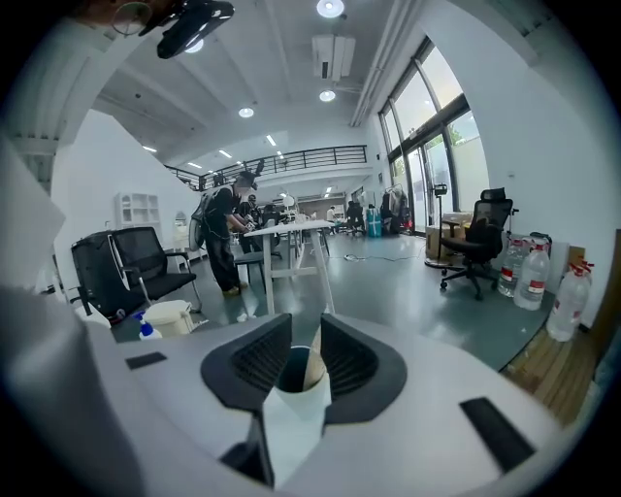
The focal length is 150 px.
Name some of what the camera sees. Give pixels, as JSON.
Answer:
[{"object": "cup", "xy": [289, 374]}]

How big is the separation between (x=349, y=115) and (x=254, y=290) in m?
6.65

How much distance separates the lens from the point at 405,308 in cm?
102.0

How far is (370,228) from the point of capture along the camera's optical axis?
4.01 metres

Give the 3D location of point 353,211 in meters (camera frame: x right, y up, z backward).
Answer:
(1.395, 1.071, -4.509)

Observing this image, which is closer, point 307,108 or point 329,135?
point 307,108

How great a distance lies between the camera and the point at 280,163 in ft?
17.75

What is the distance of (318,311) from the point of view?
3.875 feet

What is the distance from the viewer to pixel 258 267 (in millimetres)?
2498

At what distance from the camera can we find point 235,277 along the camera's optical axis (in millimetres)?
1626

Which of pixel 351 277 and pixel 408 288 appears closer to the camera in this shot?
pixel 408 288

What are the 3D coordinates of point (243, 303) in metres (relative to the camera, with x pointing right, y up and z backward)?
(-0.690, -0.606, -1.376)

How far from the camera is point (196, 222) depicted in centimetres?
142.4

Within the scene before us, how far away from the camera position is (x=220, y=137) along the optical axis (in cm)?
465.6

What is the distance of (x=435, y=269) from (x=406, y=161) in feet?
10.36

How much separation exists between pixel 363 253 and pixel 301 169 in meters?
4.07

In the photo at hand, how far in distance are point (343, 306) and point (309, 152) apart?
5.79 m

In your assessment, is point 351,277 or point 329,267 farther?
point 329,267
